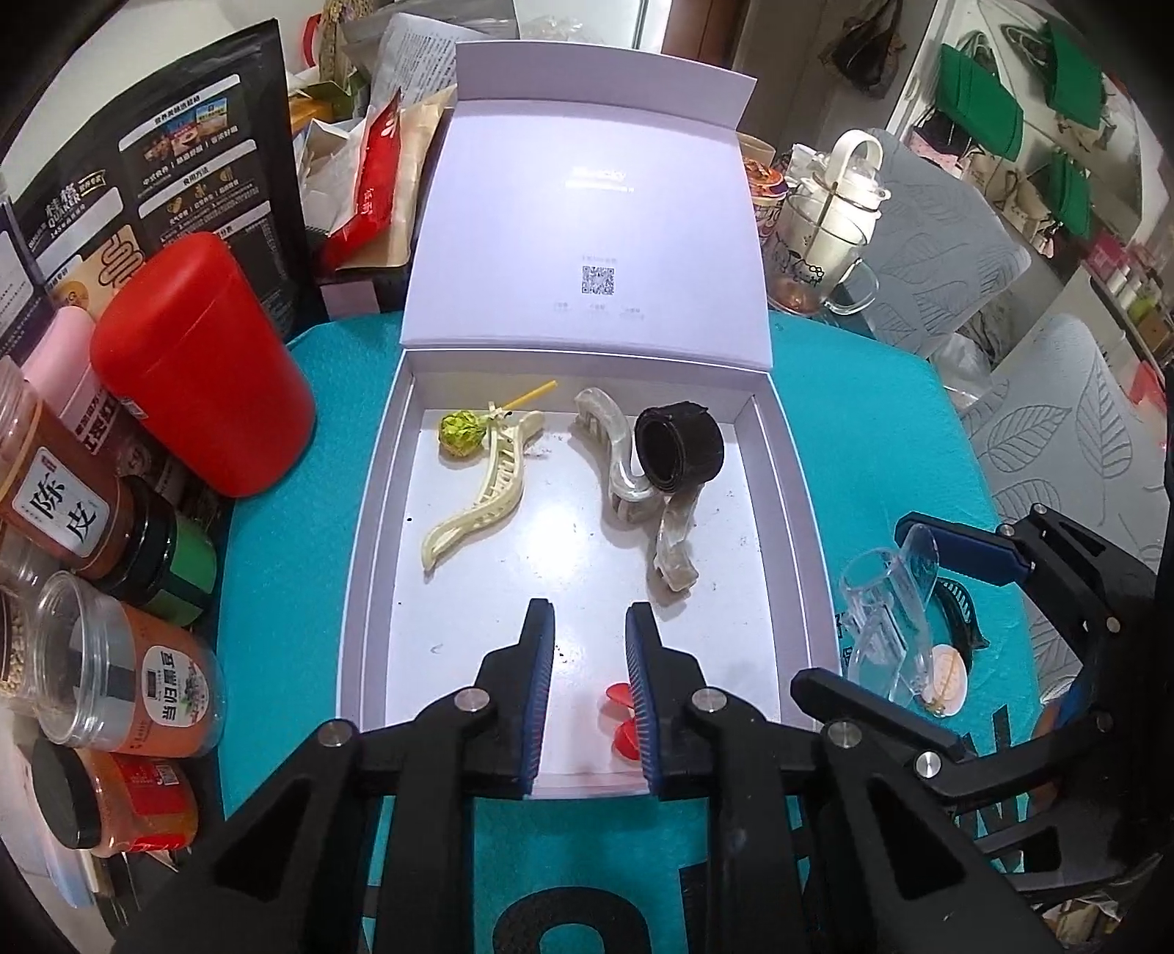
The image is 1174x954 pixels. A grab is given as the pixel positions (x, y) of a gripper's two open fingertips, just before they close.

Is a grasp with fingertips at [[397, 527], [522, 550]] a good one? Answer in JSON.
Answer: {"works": false, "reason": "blocked"}

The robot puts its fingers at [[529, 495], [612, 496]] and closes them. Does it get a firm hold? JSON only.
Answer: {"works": false, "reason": "misses"}

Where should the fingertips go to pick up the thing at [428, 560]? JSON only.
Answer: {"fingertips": [[462, 492], [541, 495]]}

